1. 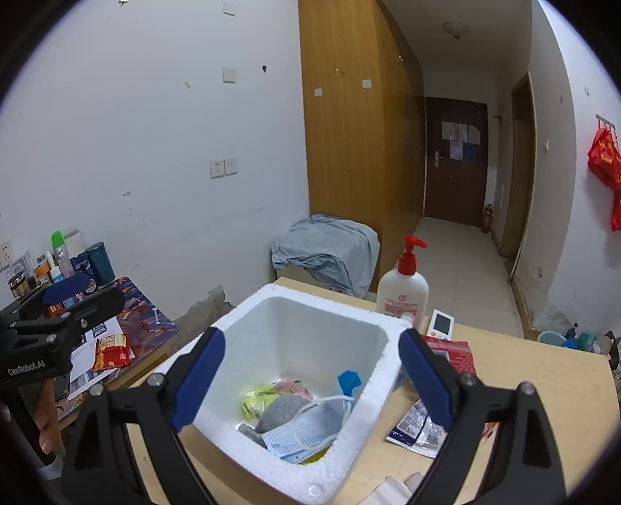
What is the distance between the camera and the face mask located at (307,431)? About 18.9 cm
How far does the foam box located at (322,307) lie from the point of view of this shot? About 24.1 cm
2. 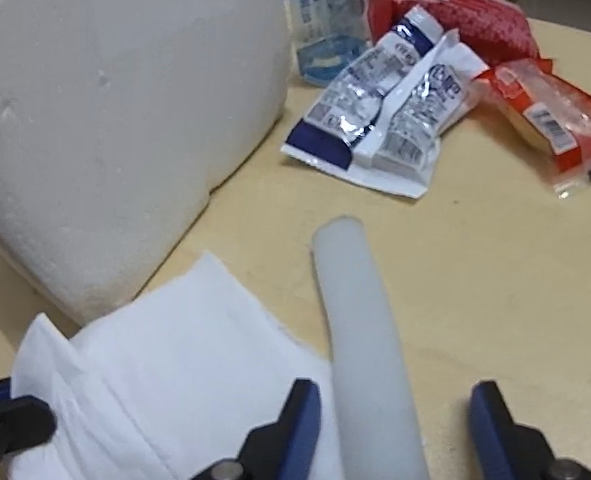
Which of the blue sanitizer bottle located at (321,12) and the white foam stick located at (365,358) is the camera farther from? The blue sanitizer bottle
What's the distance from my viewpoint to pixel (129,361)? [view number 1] About 34.0 cm
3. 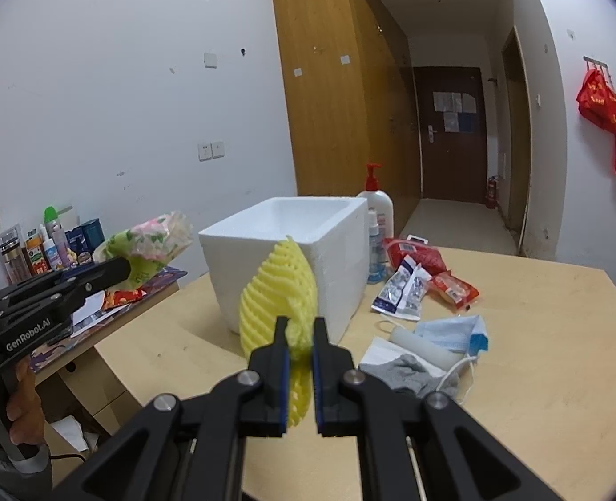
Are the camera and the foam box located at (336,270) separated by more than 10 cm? Yes
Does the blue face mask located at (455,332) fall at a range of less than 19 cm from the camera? No
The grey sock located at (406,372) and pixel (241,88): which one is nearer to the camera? The grey sock located at (406,372)
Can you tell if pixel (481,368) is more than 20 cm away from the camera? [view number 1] Yes
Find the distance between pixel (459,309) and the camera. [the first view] About 153.6 cm
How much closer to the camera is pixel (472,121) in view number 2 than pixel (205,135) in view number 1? 73.1 cm
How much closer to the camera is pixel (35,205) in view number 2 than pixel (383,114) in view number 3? 175.1 cm
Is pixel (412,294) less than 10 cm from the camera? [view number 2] No
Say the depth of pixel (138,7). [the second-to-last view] About 13.7 cm
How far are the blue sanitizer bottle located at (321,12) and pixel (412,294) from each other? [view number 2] About 19.5 cm
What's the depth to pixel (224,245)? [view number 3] About 31.5 cm
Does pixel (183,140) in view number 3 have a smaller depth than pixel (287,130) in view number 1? Yes
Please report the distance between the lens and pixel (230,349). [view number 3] About 35.7 cm
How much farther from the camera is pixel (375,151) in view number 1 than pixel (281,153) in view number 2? 114.3 cm
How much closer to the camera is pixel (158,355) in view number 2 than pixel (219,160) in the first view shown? 90.6 cm
